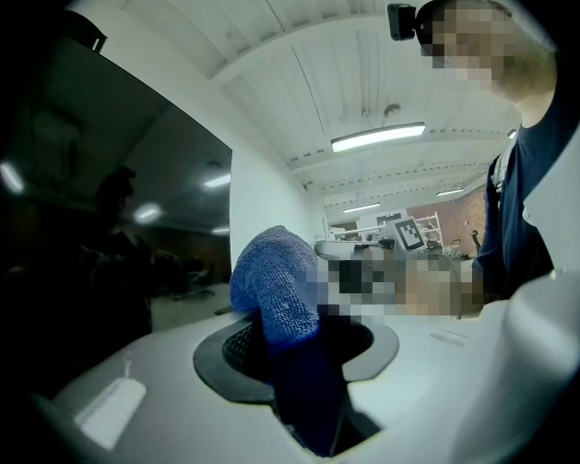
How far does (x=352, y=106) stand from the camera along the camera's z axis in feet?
3.933

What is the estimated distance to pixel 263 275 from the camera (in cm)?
8.9

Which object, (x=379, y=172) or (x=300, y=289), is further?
(x=379, y=172)

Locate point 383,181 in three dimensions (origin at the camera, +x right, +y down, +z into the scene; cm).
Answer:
(235.2, -129.1, 299.2)

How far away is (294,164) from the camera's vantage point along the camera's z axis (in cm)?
223.6

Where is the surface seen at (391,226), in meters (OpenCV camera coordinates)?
(0.180, -0.010, 0.213)

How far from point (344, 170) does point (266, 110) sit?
1.982m

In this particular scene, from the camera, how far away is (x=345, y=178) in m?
2.991

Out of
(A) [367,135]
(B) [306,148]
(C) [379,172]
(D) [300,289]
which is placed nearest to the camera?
(D) [300,289]

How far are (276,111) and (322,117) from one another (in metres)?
0.570

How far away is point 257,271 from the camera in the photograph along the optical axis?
9.2 cm

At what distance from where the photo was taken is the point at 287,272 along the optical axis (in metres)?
0.090

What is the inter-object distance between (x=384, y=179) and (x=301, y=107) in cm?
284.0

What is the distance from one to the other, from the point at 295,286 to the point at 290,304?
0.040ft

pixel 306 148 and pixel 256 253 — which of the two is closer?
pixel 256 253

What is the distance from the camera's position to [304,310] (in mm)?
76

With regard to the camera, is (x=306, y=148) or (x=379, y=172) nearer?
(x=306, y=148)

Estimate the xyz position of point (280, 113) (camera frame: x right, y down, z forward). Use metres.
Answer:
(-0.116, -1.365, 1.315)

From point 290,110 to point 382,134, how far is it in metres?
1.073

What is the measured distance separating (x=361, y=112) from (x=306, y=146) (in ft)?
3.027

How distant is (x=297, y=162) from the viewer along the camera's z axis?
2.217m

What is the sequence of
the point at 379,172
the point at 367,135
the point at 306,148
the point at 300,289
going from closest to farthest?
the point at 300,289
the point at 367,135
the point at 306,148
the point at 379,172

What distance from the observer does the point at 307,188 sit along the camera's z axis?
313.7 centimetres
